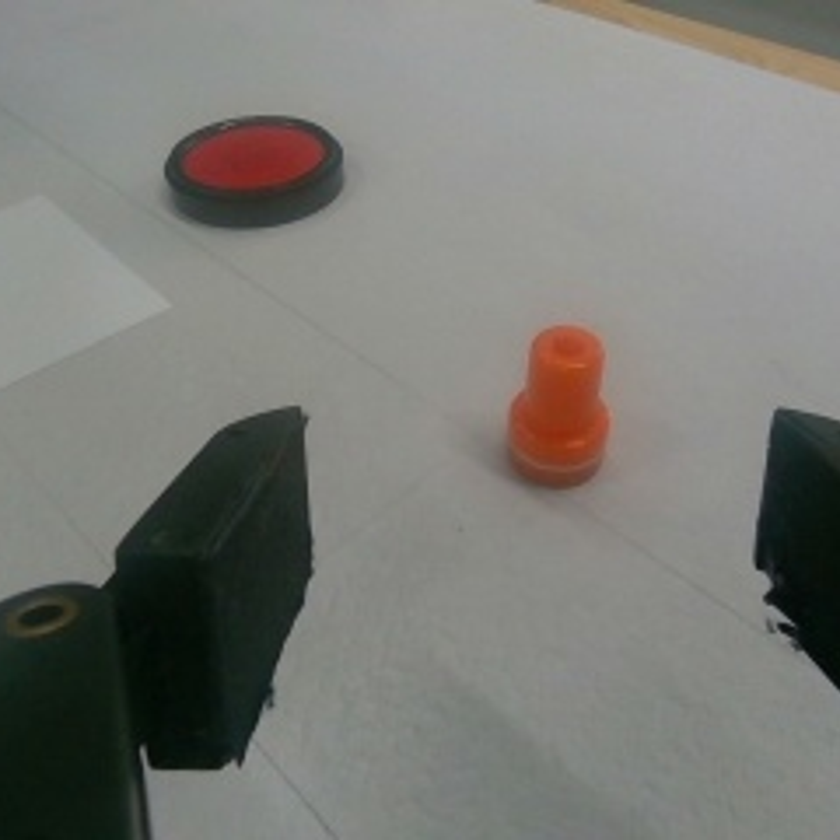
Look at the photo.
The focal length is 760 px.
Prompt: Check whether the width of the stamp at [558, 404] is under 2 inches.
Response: Yes.

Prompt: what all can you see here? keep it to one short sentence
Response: two dark gripper jaws, a small orange knobby object, a round red disc with a dark rim, a white paper-like piece, and a pale surface with a wooden strip at its edge.

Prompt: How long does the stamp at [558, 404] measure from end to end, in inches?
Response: 1.6

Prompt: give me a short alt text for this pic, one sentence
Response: an open gripper hovers over a pale surface with a small orange object and a round red-and-dark disc on it.

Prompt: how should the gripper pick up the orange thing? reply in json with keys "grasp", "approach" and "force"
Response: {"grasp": "close the jaws on opposite sides of the narrower upper part", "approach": "center the open jaws around it before closing", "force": "gentle but firm"}

